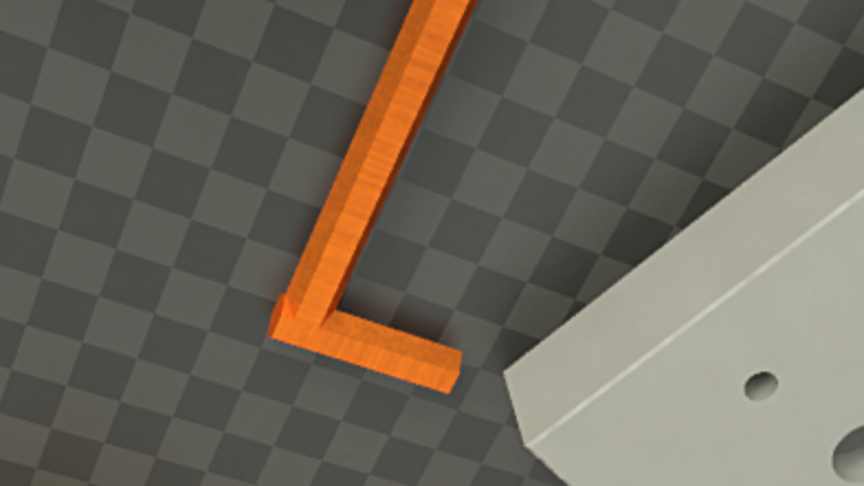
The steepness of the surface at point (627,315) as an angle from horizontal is 90°.
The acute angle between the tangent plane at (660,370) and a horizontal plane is 0°.
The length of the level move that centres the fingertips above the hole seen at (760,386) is 5.2 cm.
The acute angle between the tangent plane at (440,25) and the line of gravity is 90°.
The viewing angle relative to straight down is 28°.
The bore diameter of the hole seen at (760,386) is 0.5 cm.
